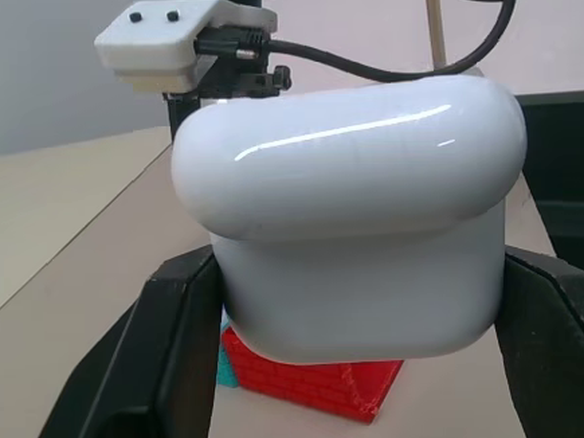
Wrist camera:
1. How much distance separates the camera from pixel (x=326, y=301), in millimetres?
90 millimetres
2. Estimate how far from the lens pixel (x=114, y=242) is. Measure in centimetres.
43.8 centimetres
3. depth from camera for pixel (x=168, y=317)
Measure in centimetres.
7.1 centimetres
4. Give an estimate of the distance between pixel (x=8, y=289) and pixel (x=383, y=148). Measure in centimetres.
41.0 centimetres
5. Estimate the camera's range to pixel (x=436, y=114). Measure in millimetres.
71 millimetres
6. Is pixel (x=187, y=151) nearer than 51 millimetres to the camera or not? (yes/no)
No
